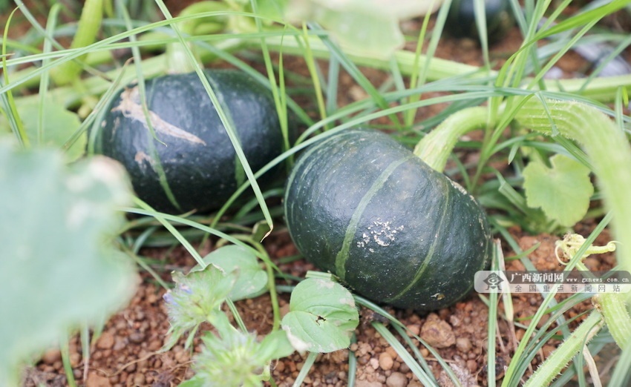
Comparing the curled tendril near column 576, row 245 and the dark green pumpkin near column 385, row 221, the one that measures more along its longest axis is the dark green pumpkin.
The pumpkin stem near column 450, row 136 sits 0.659 m from the camera.
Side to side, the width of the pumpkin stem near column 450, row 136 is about 0.021 m.
